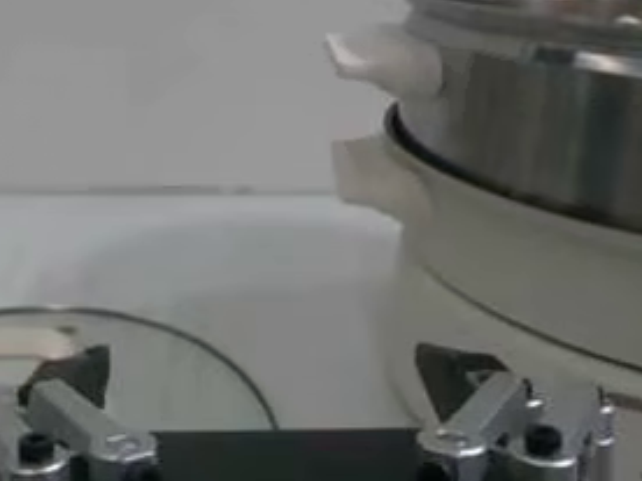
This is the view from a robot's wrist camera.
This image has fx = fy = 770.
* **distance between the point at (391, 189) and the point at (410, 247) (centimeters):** 4.0
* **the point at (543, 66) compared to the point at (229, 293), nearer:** point at (543, 66)
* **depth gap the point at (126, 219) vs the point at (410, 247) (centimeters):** 24.2
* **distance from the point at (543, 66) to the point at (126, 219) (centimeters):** 43.0
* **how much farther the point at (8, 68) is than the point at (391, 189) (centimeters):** 26.4
